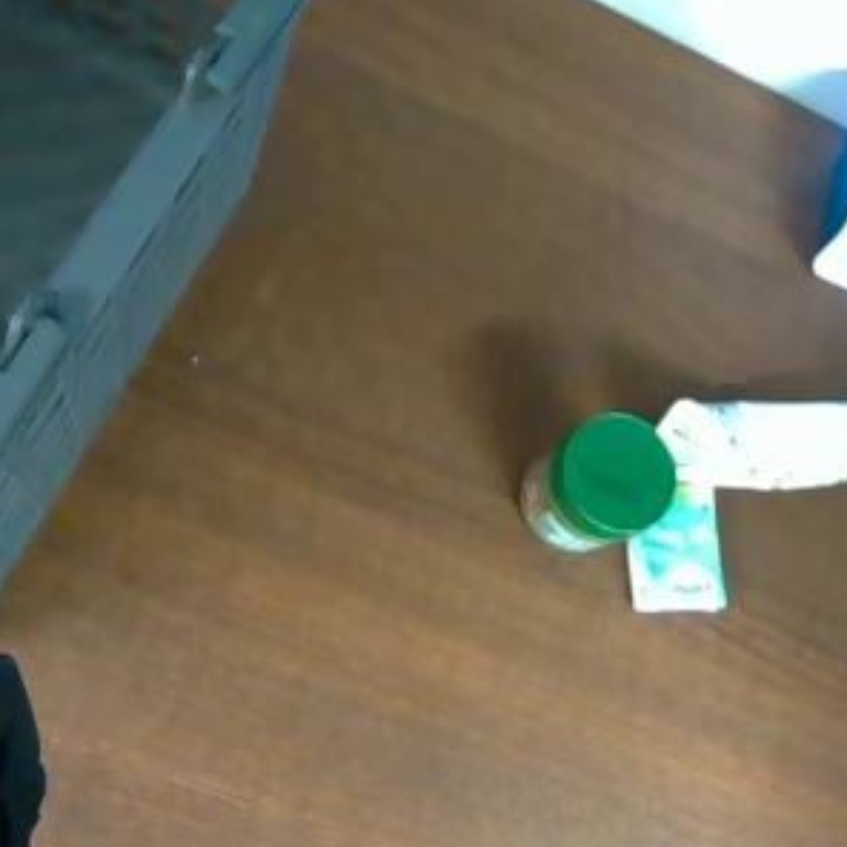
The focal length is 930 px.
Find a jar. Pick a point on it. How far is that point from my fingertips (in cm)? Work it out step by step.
Where the fingertips would meet: pixel (491, 703), depth ≈ 9.5 cm
Jar: pixel (599, 485), depth ≈ 50.0 cm
Forward = object depth - fingertip depth = 50.0 - 9.5 = 40.5 cm
Right of the fingertips ≈ 5.4 cm
Down from the fingertips ≈ 2.5 cm
Distance = √(forward² + right² + down²) = √(40.5² + 5.4² + 2.5²) = 40.9 cm
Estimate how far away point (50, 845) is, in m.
0.453
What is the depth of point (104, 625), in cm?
49.1
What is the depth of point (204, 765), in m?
0.482
